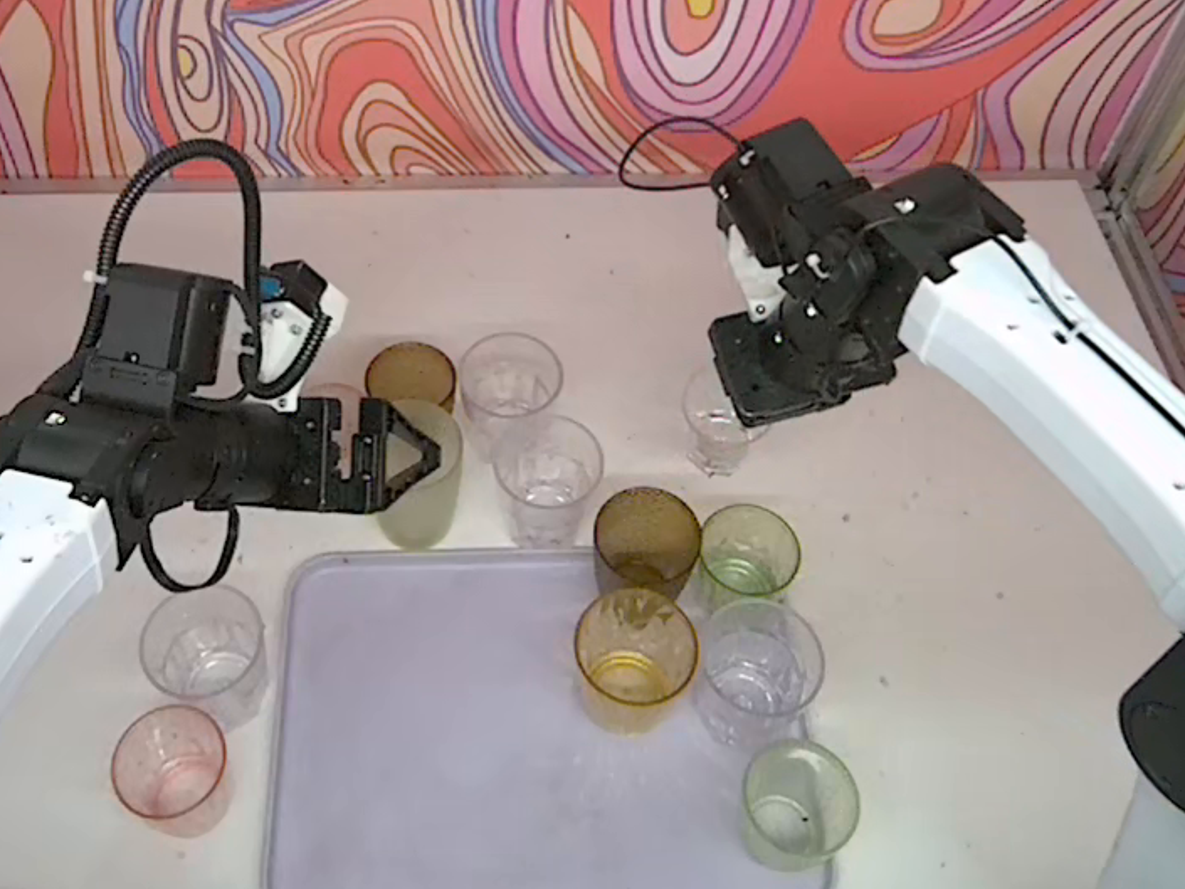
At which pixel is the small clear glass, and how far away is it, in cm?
(684, 807), 85.6 cm
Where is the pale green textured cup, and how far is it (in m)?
(800, 797), 0.847 m
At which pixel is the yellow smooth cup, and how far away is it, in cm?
(634, 651), 91.6 cm
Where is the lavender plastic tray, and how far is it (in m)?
(439, 755), 0.870 m
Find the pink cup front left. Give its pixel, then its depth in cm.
(170, 765), 86.0 cm
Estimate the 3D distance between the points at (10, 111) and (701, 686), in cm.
84.2
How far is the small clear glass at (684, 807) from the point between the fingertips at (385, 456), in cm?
32.7
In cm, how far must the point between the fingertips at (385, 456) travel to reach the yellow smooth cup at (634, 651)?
26.2
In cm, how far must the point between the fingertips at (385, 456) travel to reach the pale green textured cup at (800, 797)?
37.3
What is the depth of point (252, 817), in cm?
84.6
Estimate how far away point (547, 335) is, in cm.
100.4
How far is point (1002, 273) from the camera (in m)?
0.56
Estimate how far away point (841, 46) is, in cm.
116.1
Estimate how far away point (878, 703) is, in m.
0.91
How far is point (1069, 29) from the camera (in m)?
1.14
